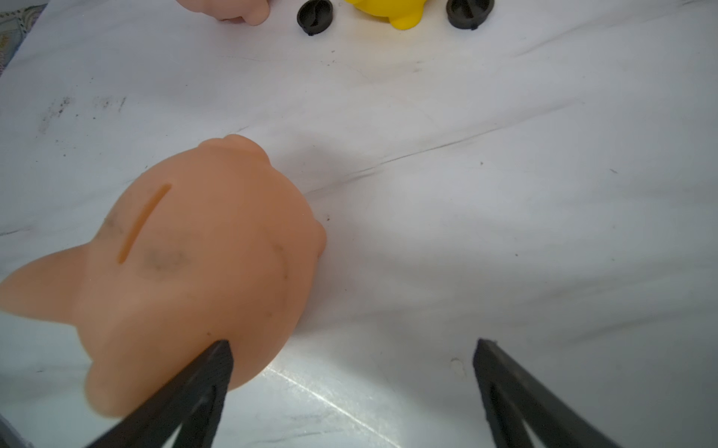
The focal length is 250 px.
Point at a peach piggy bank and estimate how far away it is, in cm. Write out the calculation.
Pixel: (193, 269)
Edge pixels: (115, 204), (249, 379)
Size in pixels = √((249 - 115)² + (379 - 204)²) = 220 px
Physical size ≈ 8.0 cm
Depth = focal length × physical size / size in pixels = 250 × 8.0 / 220 = 9.1 cm
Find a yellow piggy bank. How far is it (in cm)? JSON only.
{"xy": [400, 16], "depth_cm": 20.5}
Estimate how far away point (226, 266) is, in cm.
8.8
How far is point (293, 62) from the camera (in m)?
0.24
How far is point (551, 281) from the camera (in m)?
0.15
